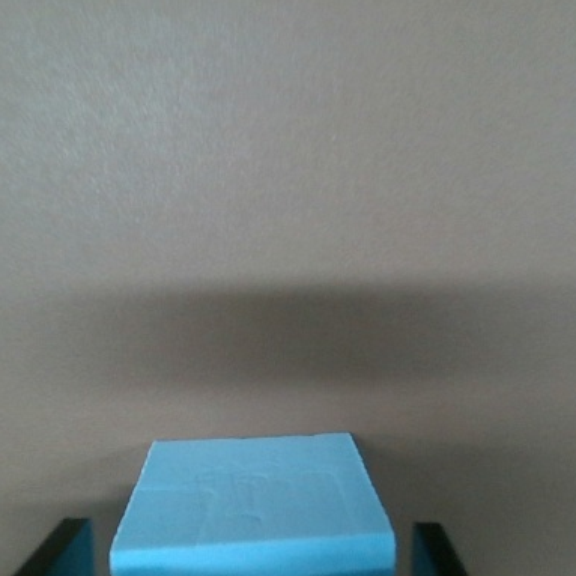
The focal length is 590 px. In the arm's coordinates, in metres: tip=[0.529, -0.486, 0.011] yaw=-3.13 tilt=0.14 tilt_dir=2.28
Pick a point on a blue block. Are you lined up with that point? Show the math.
Blue block: pixel (253, 557)
Spot straight below the gripper: (253, 536)
Gap right in the picture ≈ -0.001 m
Gap up in the picture ≈ 0.018 m, ignoring height (the point only appears below the landing spot because of the viewpoint)
Picture right, in the arm's axes = (cos(yaw), sin(yaw)) = (cos(-3.13), sin(-3.13)) = (-1.000, -0.012)
Picture up, in the arm's axes = (-sin(yaw), cos(yaw)) = (0.012, -1.000)
Move = gap right × picture right + gap up × picture up = -0.001 × (-1.000, -0.012) + 0.018 × (0.012, -1.000) = (0.001, -0.018) m
Target = tip + move = (0.529, -0.486) + (0.001, -0.018) = (0.530, -0.504) m
Length of the move = √(0.001² + (-0.018)²) = 0.018 m
Lined up (within 0.02 m)? 0.018 < 0.02, so yes
